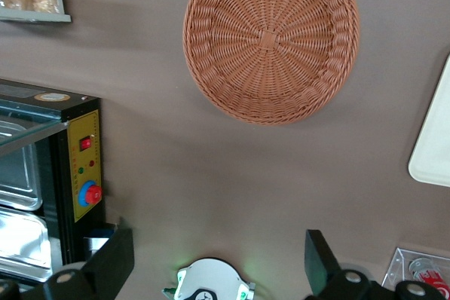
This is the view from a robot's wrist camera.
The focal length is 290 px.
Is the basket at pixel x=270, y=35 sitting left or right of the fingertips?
Right.
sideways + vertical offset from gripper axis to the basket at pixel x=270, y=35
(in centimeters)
Right 6.3 centimeters, then up 17.8 centimeters.
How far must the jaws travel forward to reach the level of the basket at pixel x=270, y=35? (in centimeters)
Approx. 39.4 centimeters.
